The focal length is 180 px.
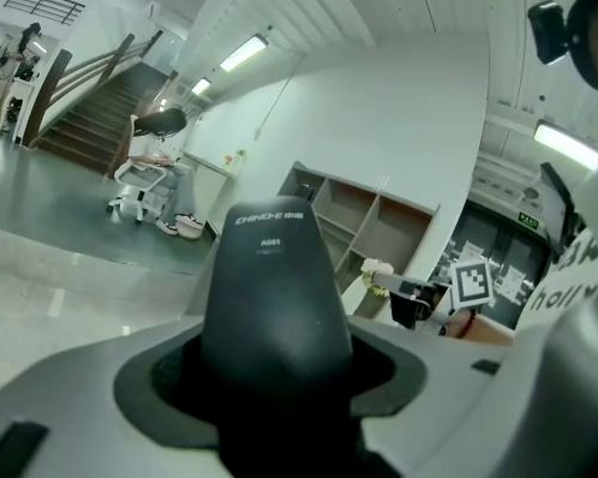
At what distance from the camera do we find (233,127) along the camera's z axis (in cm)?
233.0

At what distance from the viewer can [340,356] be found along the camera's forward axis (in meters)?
0.075

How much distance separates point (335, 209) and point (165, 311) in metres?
1.310

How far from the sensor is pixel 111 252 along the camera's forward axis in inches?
29.74

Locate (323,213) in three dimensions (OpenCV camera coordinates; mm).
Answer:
(148, -153, 1079)

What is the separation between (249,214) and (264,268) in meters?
0.035

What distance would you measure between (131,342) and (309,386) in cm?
7.9

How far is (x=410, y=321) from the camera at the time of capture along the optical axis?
0.302 metres

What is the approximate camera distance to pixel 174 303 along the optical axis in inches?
43.94

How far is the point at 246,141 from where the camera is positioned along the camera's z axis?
1.962 meters

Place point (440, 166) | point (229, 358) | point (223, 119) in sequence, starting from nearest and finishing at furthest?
point (229, 358), point (440, 166), point (223, 119)

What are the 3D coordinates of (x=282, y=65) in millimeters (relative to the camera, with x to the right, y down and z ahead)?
(-158, -2511, 1982)

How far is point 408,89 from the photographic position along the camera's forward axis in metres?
0.884

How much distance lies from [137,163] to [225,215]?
3.283 ft

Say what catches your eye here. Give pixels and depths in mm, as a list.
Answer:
- dark phone (275, 299): 83 mm

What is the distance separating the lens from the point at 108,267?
710 millimetres

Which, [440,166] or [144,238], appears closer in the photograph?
[440,166]

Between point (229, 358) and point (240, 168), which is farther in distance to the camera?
point (240, 168)
